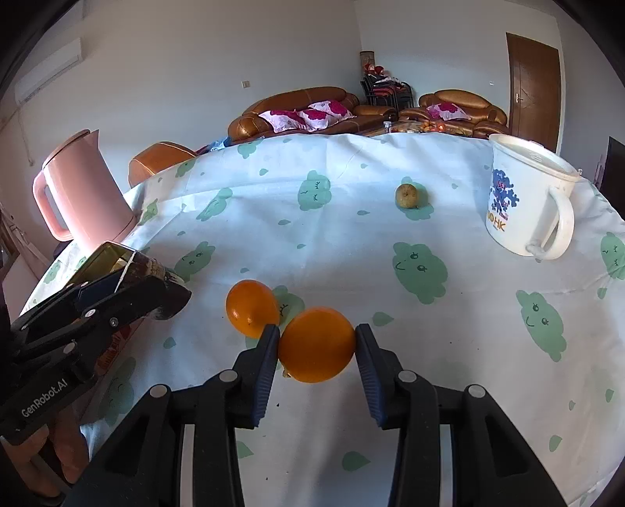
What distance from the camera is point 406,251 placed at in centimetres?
19.4

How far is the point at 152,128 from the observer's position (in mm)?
1668

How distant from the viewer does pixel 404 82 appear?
288.6 centimetres

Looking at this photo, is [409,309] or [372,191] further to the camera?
[372,191]

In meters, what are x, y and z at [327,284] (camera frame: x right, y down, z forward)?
(0.010, 0.012, 0.182)

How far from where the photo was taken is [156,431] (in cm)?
4.5

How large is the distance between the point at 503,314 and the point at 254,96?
313.4 centimetres

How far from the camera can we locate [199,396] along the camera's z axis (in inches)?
2.50

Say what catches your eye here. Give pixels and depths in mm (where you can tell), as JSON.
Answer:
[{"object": "pink kettle", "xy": [82, 195]}, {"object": "orange", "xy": [316, 343], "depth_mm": 105}, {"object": "small brownish fruit", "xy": [406, 196], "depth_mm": 236}, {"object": "tin", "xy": [102, 261]}]

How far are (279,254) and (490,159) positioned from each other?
0.949ft

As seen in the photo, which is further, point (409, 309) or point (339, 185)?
point (339, 185)

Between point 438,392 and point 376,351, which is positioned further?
point 376,351

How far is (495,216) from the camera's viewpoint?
177 millimetres

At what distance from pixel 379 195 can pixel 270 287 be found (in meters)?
0.168

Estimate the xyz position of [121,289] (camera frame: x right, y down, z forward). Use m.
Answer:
(-0.102, 0.011, 0.096)

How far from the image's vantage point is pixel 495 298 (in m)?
0.143

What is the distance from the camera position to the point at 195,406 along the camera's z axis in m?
0.065

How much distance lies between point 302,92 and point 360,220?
3.138m
